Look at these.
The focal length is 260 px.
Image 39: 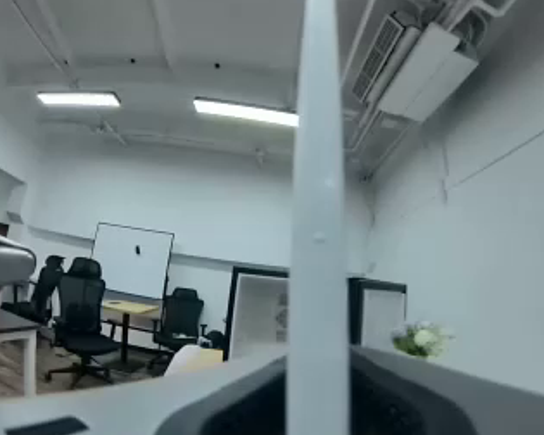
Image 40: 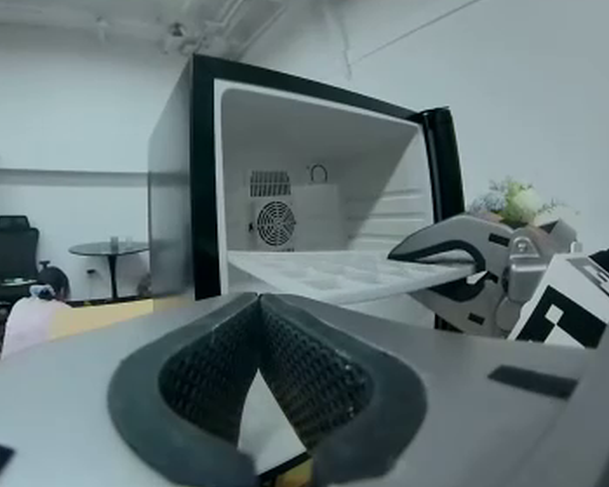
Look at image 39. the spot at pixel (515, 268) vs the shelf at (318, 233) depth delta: 1.10 meters
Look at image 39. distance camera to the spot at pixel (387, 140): 3.14 meters
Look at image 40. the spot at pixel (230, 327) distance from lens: 0.09 meters
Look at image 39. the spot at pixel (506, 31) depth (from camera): 1.25 meters
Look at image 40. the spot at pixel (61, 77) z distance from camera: 1.57 meters
